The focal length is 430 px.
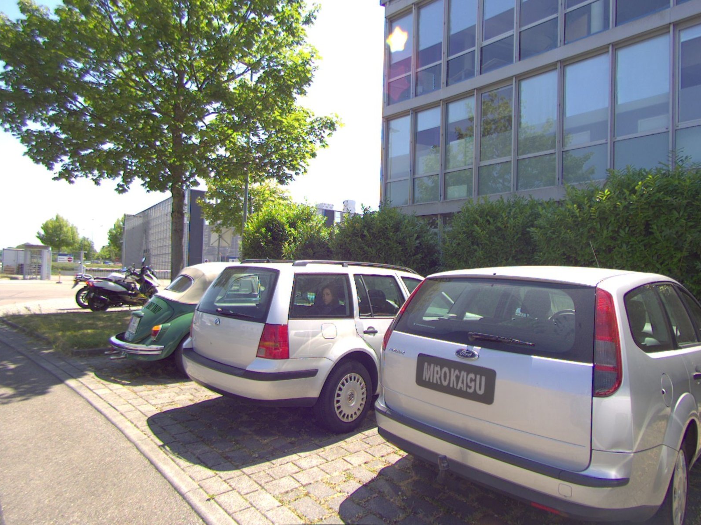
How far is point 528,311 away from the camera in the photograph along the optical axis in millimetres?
2756

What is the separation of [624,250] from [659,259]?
466mm

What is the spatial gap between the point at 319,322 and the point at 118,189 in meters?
10.0

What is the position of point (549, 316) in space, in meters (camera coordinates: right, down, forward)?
(1.16, 0.31, 2.57)

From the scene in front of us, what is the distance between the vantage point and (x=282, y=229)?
13.8m

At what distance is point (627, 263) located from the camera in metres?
6.97

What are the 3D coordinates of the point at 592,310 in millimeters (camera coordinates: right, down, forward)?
(1240, 238, 2265)

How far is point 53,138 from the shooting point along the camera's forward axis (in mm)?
8971

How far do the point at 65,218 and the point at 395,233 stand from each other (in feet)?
270

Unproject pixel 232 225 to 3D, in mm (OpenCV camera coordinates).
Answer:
(-5535, -1689, 19967)

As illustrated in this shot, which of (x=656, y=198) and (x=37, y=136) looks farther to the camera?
(x=37, y=136)

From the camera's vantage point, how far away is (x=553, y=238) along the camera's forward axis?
778 cm

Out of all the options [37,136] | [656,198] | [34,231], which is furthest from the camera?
[34,231]

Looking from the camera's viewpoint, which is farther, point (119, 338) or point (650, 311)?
point (119, 338)

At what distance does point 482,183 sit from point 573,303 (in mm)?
11647

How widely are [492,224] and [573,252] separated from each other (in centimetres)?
205

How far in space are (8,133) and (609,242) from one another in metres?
11.9

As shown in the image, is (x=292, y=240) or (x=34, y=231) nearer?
(x=292, y=240)

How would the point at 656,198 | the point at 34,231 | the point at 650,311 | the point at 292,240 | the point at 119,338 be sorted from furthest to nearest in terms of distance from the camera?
the point at 34,231 → the point at 292,240 → the point at 656,198 → the point at 119,338 → the point at 650,311

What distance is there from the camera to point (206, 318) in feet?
12.6

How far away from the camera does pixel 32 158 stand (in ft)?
31.3

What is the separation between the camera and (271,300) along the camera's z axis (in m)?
3.50

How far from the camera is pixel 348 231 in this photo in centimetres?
1147
